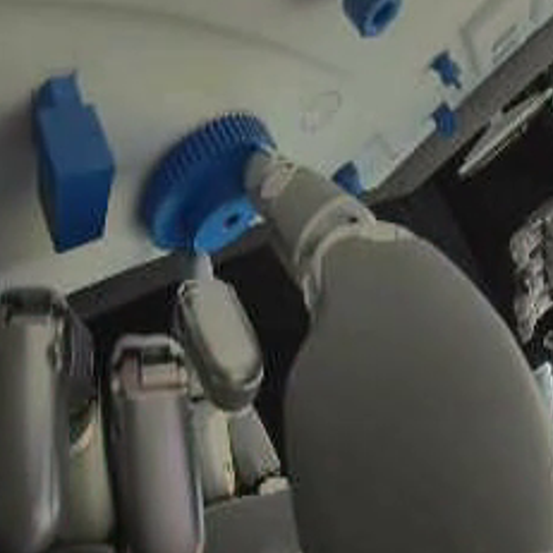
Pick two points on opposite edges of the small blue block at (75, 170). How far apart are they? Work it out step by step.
Physical size ≈ 3.3 cm
Edges: (64, 76), (84, 242)
Size in pixels = √((84 - 64)² + (242 - 76)²) = 167 px
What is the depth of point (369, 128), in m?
0.217
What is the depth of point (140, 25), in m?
0.062
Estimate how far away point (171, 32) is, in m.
0.069
